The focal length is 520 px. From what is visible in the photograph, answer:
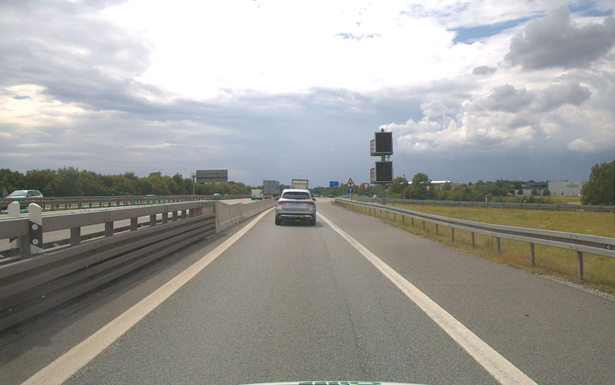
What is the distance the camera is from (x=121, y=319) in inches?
244

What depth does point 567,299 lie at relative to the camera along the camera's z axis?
7.46 metres

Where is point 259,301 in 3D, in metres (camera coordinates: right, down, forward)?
(-0.75, 1.51, 7.31)

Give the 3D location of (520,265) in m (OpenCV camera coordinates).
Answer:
(4.43, 1.54, 11.03)

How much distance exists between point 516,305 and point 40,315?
607 centimetres

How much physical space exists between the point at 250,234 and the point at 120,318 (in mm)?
11862

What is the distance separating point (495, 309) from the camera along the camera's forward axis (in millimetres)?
6809

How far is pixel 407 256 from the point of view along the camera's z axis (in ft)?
41.1

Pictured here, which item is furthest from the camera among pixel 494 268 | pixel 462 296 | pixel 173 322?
pixel 494 268

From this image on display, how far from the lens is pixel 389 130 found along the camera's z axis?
41.8 m

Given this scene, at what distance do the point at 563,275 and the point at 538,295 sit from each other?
2555mm

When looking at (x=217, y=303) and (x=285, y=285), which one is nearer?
(x=217, y=303)

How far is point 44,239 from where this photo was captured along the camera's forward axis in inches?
233

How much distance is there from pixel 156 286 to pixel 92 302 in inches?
51.8

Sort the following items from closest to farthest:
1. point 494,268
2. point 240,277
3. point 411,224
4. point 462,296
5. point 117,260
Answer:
point 462,296 < point 117,260 < point 240,277 < point 494,268 < point 411,224

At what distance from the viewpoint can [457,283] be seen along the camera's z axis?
8.73 metres

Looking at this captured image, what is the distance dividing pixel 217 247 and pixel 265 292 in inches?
249

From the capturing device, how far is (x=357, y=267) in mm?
10604

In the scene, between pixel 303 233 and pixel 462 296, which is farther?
pixel 303 233

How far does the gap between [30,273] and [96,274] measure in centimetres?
197

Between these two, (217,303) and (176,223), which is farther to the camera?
(176,223)

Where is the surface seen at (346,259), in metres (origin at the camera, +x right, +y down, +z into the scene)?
(0.78, 1.52, 11.77)

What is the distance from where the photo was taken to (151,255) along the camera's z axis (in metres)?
10.3
